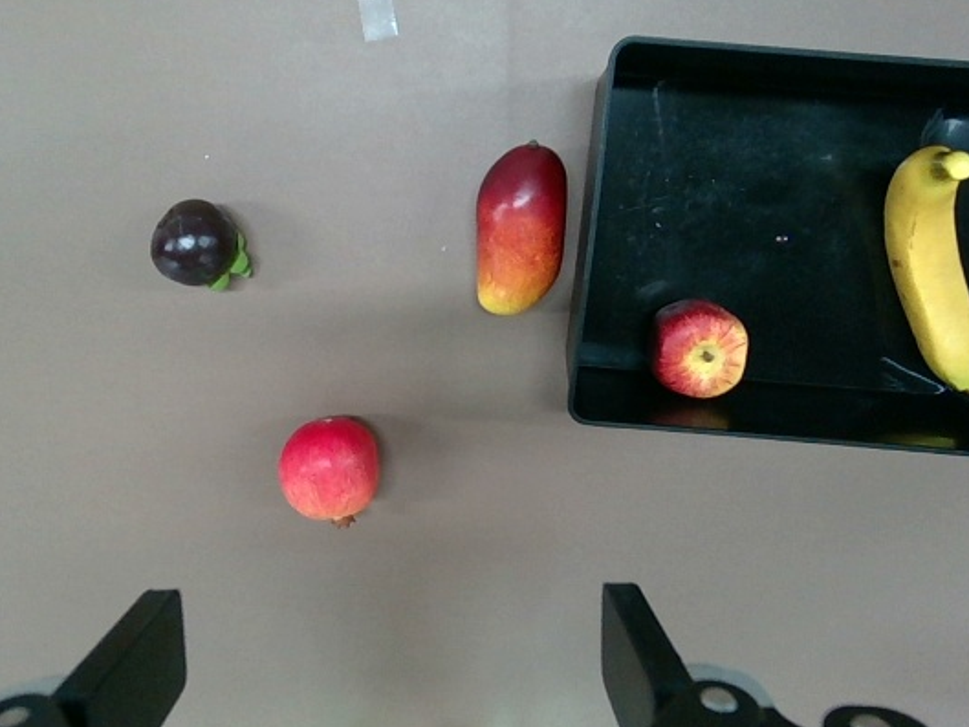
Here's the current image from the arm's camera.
right shift needed to reach the apple seen at (698, 336)?
Answer: Yep.
if the hand moves 26 cm straight ahead, does it still fall short of the apple seen at (698, 336)
Answer: Yep.
My fingers vs the pomegranate seen at (328, 471): how far apart, left to right? Tell me briefly.
Answer: Maybe 7.4 cm to the left.
what is distance of the pomegranate seen at (328, 471) to the camera
Answer in a sentence.
Answer: It's 52.9 cm away.
